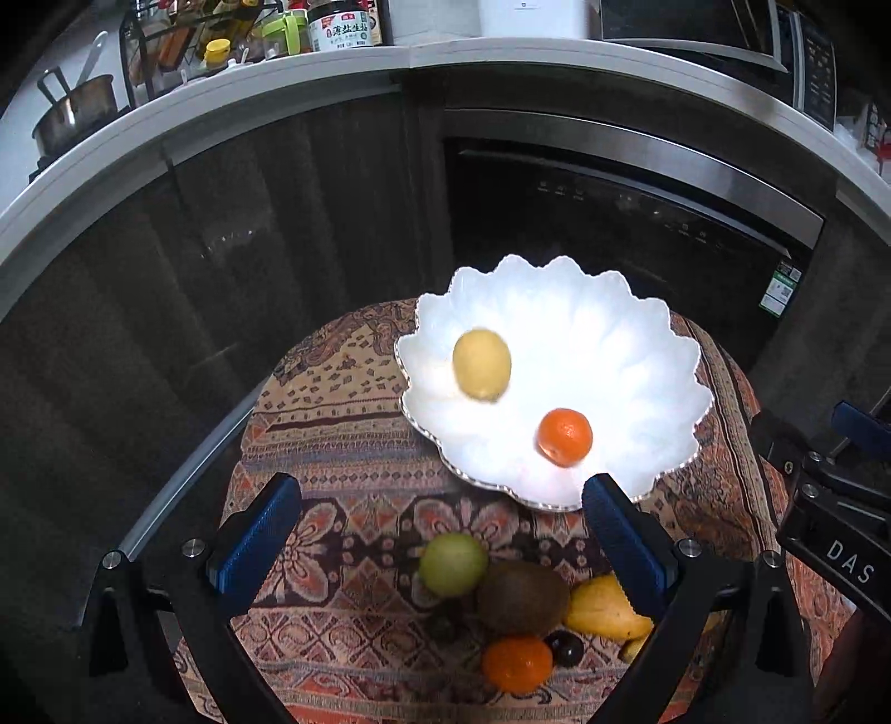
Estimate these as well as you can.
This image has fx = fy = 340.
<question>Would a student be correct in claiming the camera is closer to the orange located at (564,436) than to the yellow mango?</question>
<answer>no</answer>
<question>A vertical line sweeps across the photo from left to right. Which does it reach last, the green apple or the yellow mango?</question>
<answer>the yellow mango</answer>
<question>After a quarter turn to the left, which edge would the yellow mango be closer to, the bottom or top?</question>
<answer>top</answer>
